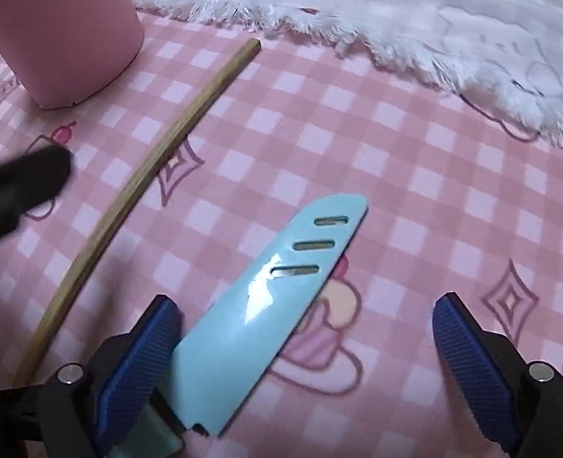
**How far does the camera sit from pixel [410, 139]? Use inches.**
Approx. 5.6 in

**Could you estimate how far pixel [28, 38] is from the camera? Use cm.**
Approx. 12.1 cm

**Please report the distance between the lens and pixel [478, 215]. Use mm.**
Approx. 128 mm

